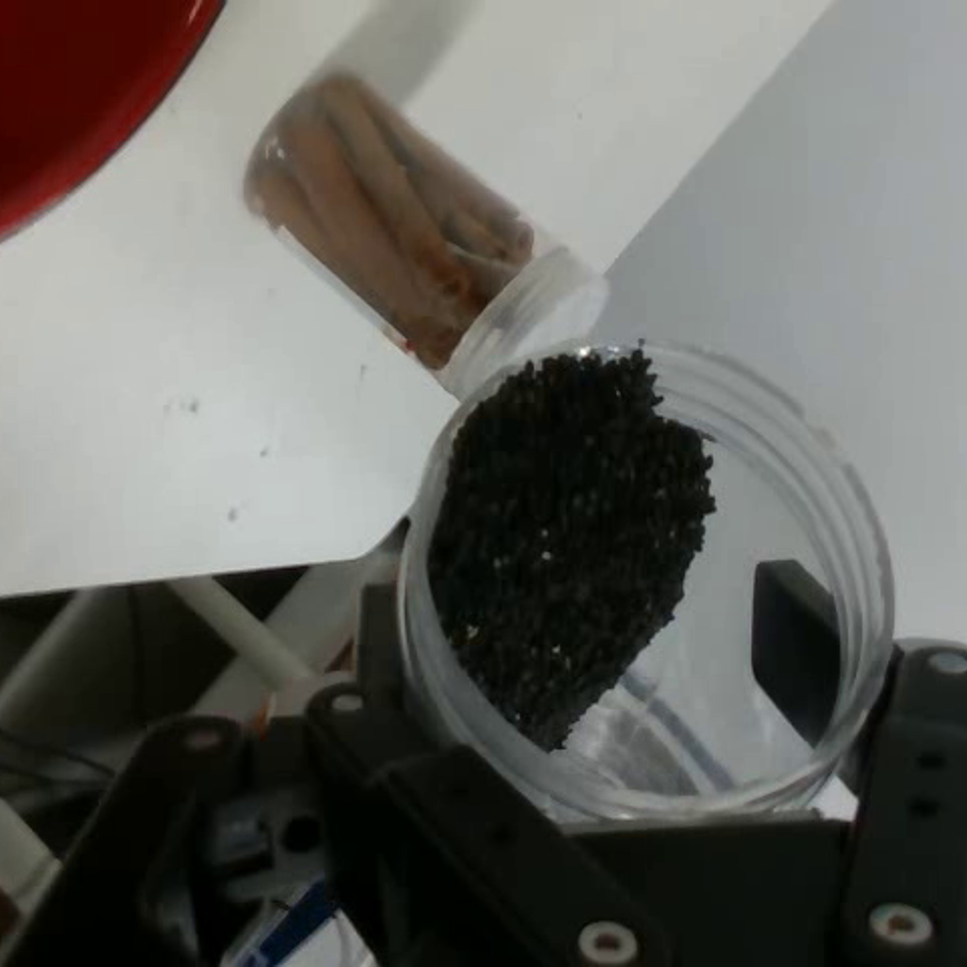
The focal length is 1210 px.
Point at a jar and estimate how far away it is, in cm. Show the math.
Position in the image: (458, 272)
Opposite edges: (367, 304), (472, 175)
Size in pixels = √((472 − 367)² + (304 − 175)²) = 166 px
Real size ≈ 5.7 cm
Depth = focal length × real size ÷ size in pixels = 1210 × 5.7 ÷ 166 = 41.5 cm
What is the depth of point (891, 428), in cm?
103.9
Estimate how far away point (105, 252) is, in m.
0.396
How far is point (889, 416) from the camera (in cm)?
103.7
